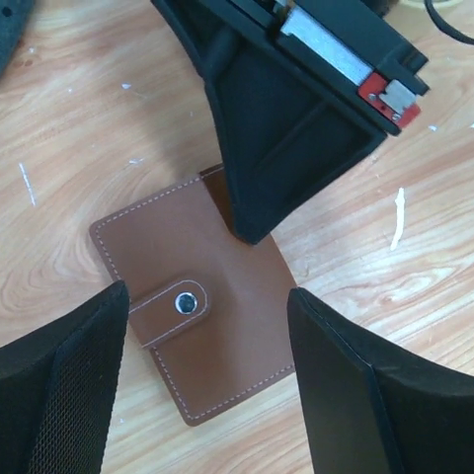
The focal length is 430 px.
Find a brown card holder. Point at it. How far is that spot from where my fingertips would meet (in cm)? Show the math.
Where the fingertips would meet: pixel (207, 294), depth ≈ 14.9 cm
Brown card holder: pixel (209, 281), depth ≈ 19.8 cm
Ahead = object depth - fingertip depth = 19.8 - 14.9 = 4.9 cm
Right of the fingertips ≈ 0.1 cm
Down from the fingertips ≈ 0.0 cm
Total distance = sqrt(ahead^2 + right^2 + down^2) = sqrt(4.9^2 + 0.1^2 + 0.0^2) = 4.9 cm
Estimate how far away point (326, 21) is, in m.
0.117
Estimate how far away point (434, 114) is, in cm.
23.5
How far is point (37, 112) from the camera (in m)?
0.217
